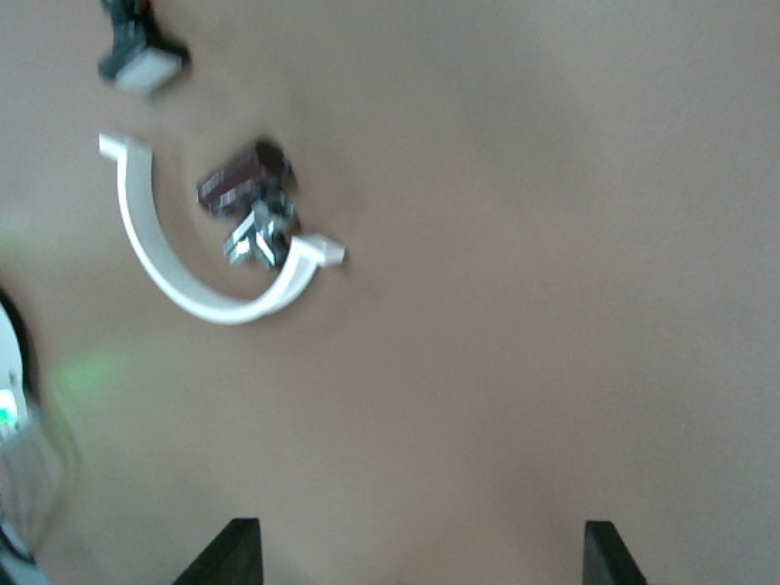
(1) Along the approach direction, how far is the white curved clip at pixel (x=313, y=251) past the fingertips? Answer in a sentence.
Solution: Along the gripper's pointing direction, the white curved clip at pixel (x=313, y=251) lies ahead of the fingertips by 188 millimeters.
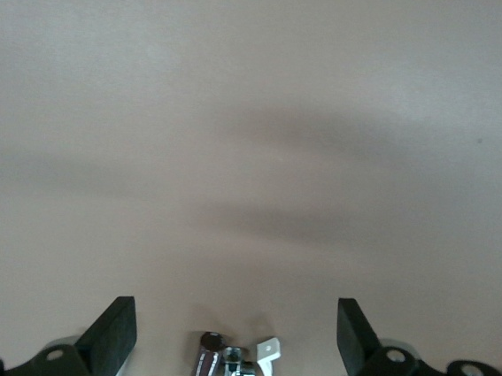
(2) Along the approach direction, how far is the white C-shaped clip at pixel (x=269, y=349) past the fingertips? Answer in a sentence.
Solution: Along the gripper's pointing direction, the white C-shaped clip at pixel (x=269, y=349) lies ahead of the fingertips by 206 millimeters.
